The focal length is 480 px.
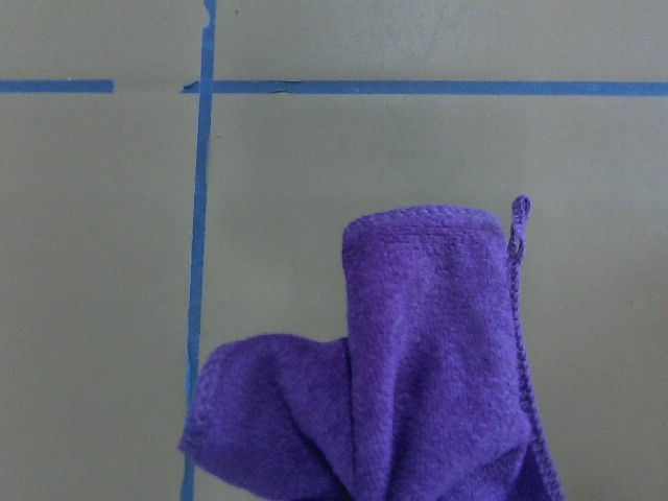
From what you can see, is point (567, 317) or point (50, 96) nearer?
point (567, 317)

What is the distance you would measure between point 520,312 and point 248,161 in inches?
8.83

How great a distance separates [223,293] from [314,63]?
183 millimetres

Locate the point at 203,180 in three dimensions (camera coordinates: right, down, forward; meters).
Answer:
(-0.099, -0.051, 0.360)

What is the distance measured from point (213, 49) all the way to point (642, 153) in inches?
12.59

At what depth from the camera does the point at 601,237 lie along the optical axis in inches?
13.33

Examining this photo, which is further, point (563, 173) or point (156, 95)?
point (156, 95)

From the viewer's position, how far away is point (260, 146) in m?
0.358

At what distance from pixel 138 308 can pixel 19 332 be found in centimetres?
9.5

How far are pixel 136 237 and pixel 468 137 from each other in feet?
0.838

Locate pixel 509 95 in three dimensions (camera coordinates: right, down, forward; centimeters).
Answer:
(12.5, -11.0, 34.7)

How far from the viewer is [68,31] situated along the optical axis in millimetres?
371

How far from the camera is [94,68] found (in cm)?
36.8

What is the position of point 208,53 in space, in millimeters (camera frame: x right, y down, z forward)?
(-96, -147, 363)

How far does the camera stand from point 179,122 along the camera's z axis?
363 millimetres

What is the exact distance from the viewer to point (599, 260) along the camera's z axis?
13.31 inches

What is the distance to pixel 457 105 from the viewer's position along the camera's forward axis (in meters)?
0.349

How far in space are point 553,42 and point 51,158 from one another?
382mm

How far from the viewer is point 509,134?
34.6 cm

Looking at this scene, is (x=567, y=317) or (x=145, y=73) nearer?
(x=567, y=317)

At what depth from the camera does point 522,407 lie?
0.542 feet
